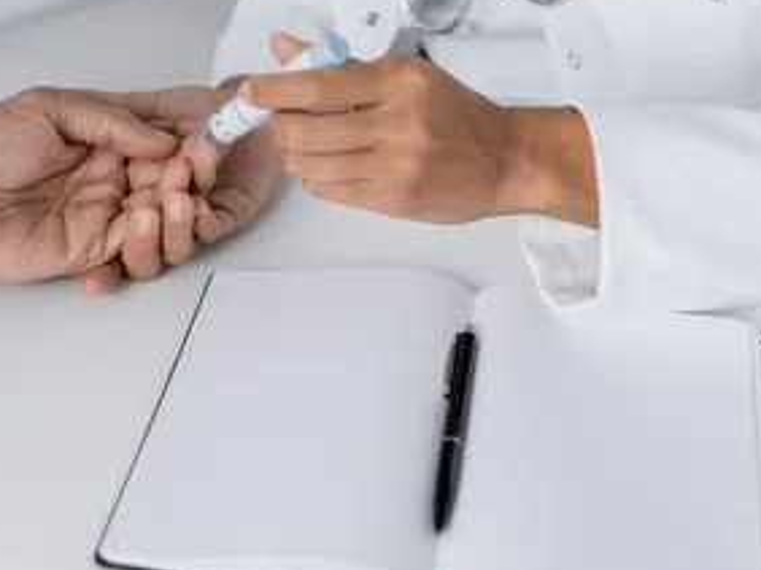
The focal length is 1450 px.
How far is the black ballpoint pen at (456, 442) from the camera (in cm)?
78.0
